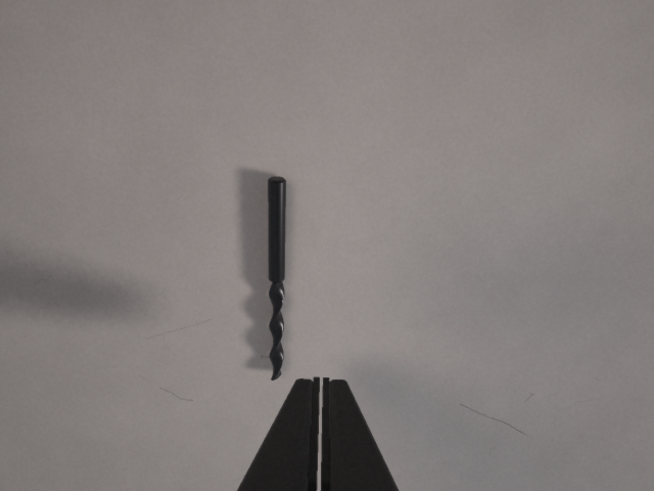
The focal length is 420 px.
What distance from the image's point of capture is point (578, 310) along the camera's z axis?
0.127m

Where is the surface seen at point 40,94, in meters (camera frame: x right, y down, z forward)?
(-0.063, -0.033, 0.091)

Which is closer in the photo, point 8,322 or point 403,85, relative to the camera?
point 403,85

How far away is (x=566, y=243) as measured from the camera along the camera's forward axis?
4.58 inches

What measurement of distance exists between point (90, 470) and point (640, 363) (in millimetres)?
192

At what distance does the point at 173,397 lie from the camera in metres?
0.133

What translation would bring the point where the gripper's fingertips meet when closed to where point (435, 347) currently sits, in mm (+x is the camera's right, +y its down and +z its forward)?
(36, -5, 28)

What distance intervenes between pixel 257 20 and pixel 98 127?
4.3 centimetres

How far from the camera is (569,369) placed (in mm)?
138

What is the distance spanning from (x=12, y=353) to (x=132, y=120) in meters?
0.081

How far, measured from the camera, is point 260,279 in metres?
0.116

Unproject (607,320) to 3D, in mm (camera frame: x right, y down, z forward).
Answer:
(87, 23, 130)

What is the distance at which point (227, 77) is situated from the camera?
0.092 m

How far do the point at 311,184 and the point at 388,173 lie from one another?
20mm

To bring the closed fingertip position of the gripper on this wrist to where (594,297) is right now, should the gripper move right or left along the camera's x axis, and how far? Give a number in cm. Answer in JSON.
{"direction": "right", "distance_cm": 8.2}

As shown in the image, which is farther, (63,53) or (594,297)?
(594,297)

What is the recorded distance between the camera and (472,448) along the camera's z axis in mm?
153

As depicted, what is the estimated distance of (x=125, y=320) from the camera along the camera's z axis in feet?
0.391

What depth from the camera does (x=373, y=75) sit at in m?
0.094

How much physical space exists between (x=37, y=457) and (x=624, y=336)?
0.653ft

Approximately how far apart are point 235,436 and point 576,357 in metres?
0.117

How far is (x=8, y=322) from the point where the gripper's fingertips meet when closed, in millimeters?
91

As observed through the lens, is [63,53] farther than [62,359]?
No

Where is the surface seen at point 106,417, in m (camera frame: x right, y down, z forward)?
(-0.072, 0.056, 0.135)
